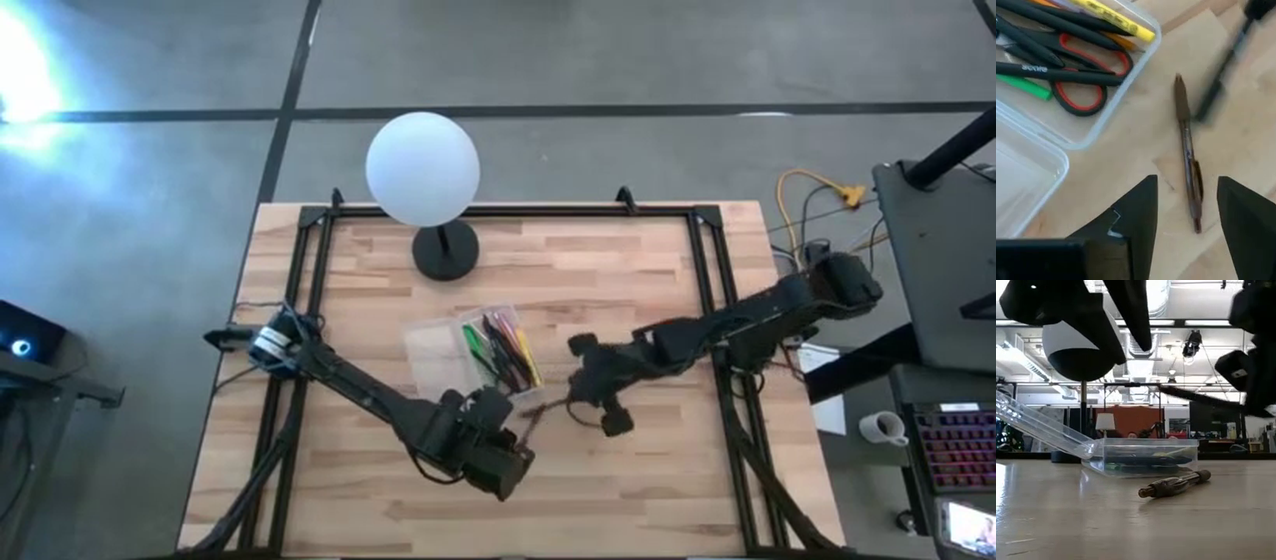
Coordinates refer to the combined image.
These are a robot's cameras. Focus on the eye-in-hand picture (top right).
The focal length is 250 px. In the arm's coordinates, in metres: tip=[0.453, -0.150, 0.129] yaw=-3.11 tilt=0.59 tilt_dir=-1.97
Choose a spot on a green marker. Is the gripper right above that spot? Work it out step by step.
Green marker: pixel (1028, 85)
Going straight down, the gripper lands at: (1142, 188)
Gap right in the image ~ -0.095 m
Gap up in the image ~ 0.082 m
Image right, in the arm's axes = (cos(yaw), sin(yaw)) = (cos(-3.11), sin(-3.11)) = (-1.000, -0.032)
Image up, in the arm's axes = (-sin(yaw), cos(yaw)) = (0.032, -1.000)
Move = gap right * image right + gap up * image up = -0.095 * (-1.000, -0.032) + 0.082 * (0.032, -1.000) = (0.098, -0.079) m
Goal = tip + move = (0.453, -0.150) + (0.098, -0.079) = (0.551, -0.229) m
Length of the move = sqrt(0.098**2 + (-0.079)**2) = 0.126 m
Lined up (within 0.02 m)? 0.126 >= 0.02, so no
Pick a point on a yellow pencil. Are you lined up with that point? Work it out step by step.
Yellow pencil: pixel (1118, 19)
Going straight down, the gripper lands at: (1142, 188)
Gap right in the image ~ -0.028 m
Gap up in the image ~ 0.137 m
Image right, in the arm's axes = (cos(yaw), sin(yaw)) = (cos(-3.11), sin(-3.11)) = (-1.000, -0.032)
Image up, in the arm's axes = (-sin(yaw), cos(yaw)) = (0.032, -1.000)
Move = gap right * image right + gap up * image up = -0.028 * (-1.000, -0.032) + 0.137 * (0.032, -1.000) = (0.032, -0.136) m
Goal = tip + move = (0.453, -0.150) + (0.032, -0.136) = (0.485, -0.286) m
Length of the move = sqrt(0.032**2 + (-0.136)**2) = 0.140 m
Lined up (within 0.02 m)? 0.140 >= 0.02, so no
